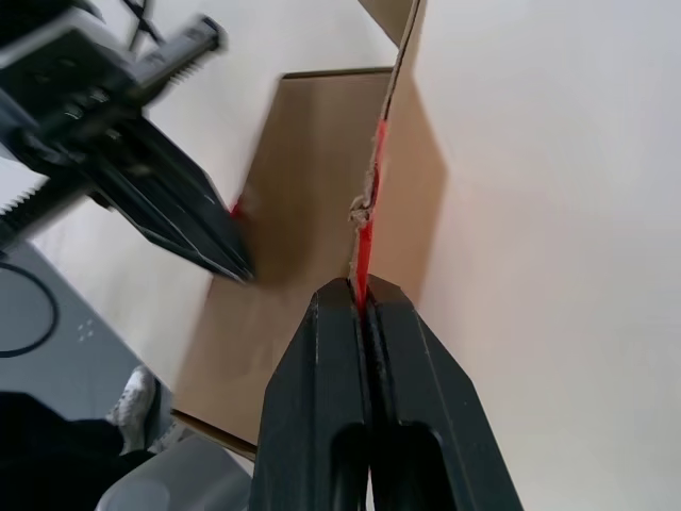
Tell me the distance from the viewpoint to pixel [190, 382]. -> Estimated at 15.1 centimeters.
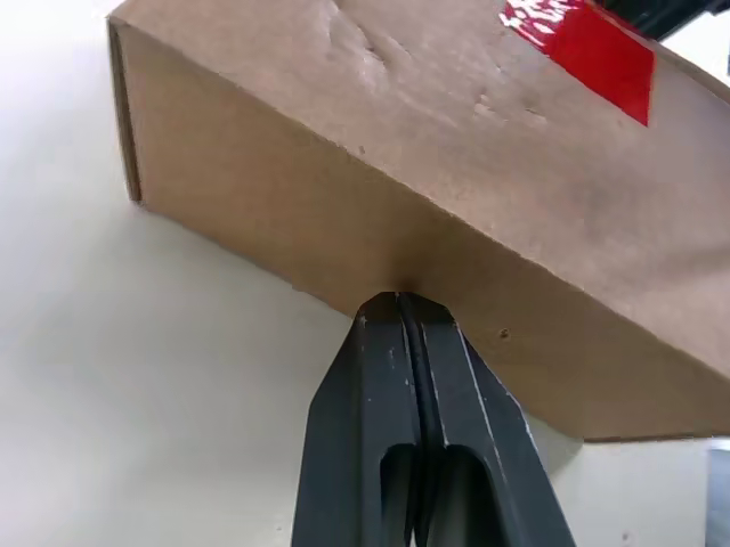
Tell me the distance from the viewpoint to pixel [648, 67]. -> Estimated at 11.7 centimeters.
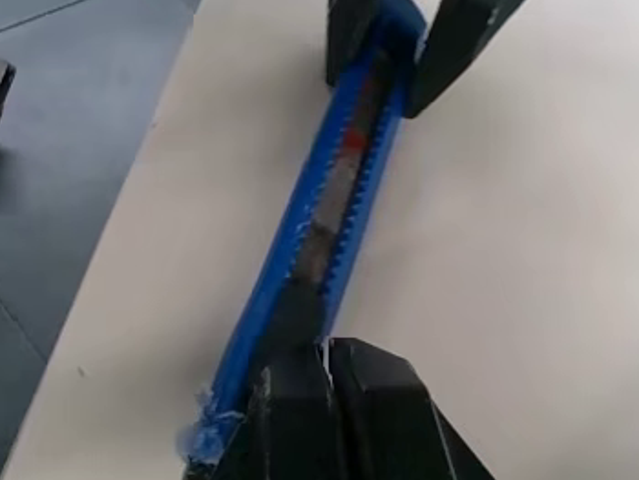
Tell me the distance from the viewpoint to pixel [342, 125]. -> Estimated at 13.9 centimeters.
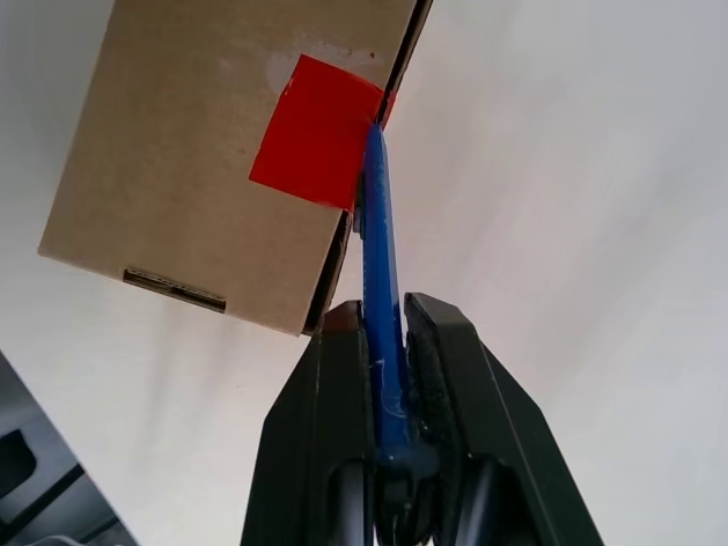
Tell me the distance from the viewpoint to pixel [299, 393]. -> Estimated at 6.8 centimeters.
